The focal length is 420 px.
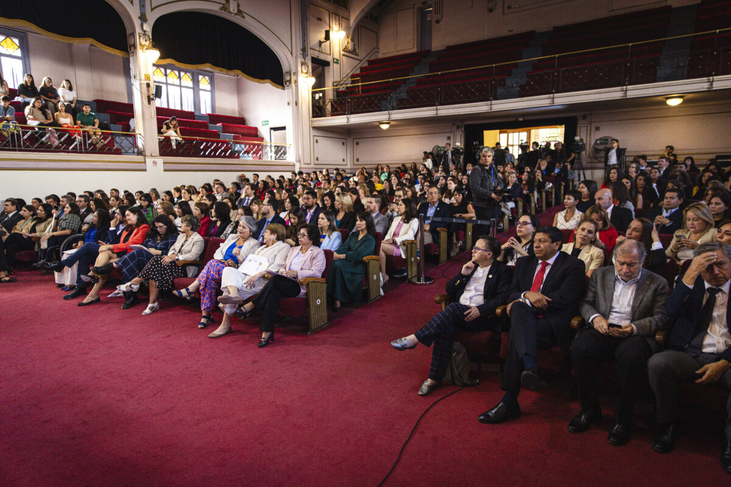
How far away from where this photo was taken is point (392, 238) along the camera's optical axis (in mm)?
5191

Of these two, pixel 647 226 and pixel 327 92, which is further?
pixel 327 92

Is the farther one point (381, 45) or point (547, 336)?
point (381, 45)

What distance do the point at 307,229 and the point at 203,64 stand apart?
8527 millimetres

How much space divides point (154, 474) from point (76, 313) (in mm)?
3177

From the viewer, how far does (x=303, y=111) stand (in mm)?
12492

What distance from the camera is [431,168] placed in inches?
424

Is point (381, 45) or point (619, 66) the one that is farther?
point (381, 45)

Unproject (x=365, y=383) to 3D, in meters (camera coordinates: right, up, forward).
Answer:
(0.00, -0.93, 2.79)

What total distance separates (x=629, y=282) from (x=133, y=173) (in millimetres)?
9547

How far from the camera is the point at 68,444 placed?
87.2 inches

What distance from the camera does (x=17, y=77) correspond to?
33.9 ft

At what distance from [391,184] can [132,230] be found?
4.82m

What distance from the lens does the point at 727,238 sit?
2.48 m

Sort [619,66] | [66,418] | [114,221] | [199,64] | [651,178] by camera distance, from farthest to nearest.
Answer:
[199,64] → [619,66] → [651,178] → [114,221] → [66,418]

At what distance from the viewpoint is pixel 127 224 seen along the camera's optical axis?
528 centimetres

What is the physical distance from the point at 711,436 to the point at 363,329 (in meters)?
2.42

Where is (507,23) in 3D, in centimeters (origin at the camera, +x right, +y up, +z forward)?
(439, 680, 1289)

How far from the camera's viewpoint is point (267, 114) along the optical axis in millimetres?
14430

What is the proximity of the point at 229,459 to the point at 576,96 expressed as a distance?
9.69 metres

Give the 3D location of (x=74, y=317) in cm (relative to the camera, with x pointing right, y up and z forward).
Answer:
(-297, -76, 427)

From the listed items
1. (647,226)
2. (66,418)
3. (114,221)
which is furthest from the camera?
(114,221)

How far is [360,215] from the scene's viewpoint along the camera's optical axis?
14.4 ft
